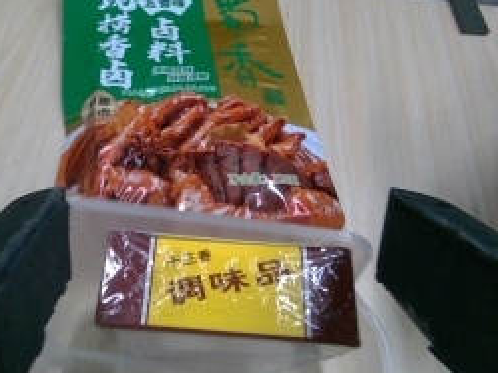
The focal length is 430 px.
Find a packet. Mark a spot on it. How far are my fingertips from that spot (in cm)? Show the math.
Where the fingertips would meet: pixel (224, 216), depth ≈ 11.4 cm
Packet: pixel (194, 142), depth ≈ 26.2 cm
Forward = object depth − fingertip depth = 26.2 − 11.4 = 14.8 cm
Right of the fingertips ≈ -0.5 cm
Down from the fingertips ≈ -3.5 cm
Distance = √(forward² + right² + down²) = √(14.8² + (-0.5)² + (-3.5)²) = 15.2 cm
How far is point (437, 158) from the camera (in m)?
0.277
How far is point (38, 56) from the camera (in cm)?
30.8
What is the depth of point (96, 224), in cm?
14.9
